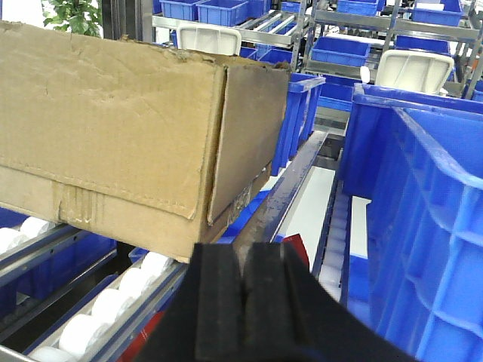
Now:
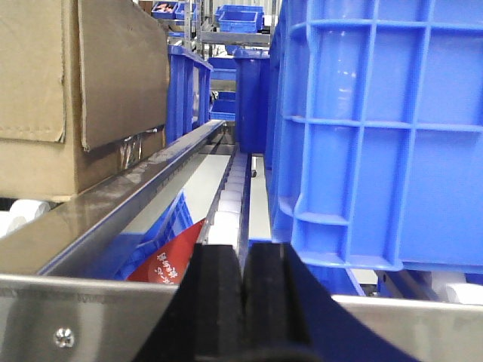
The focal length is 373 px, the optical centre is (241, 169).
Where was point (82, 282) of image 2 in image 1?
out of view
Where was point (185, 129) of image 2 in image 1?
[290, 154]
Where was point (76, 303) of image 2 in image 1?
out of view
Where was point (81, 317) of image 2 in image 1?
out of view
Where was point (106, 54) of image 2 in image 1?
[238, 131]
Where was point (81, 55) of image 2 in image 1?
[219, 147]
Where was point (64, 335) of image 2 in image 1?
out of view
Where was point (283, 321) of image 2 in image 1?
on the gripper
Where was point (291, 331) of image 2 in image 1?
on the gripper
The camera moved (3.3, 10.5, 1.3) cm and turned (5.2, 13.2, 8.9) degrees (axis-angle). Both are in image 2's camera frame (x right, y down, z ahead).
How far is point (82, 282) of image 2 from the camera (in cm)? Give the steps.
Match in image 1: out of view, so can't triangulate
Estimated depth ≈ 15.3 cm
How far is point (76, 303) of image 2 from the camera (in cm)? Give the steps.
Match in image 1: out of view, so can't triangulate
Estimated depth ≈ 15.3 cm
